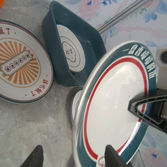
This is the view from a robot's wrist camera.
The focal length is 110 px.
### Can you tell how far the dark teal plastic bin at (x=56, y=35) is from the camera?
Estimated at 298 mm.

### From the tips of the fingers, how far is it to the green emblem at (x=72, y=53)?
The green emblem at (x=72, y=53) is 362 mm away.

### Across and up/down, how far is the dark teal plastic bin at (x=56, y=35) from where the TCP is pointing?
Shift it 50 mm to the left and 64 mm up.

